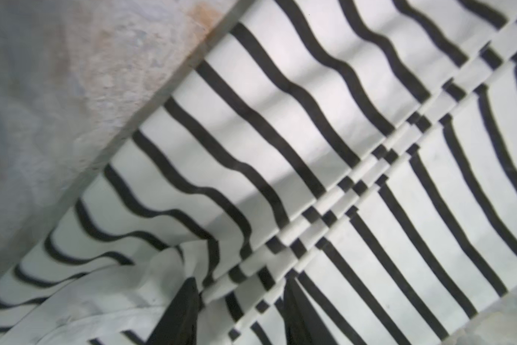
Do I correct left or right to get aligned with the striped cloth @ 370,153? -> Right.
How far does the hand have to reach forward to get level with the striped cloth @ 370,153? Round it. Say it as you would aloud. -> Three centimetres.
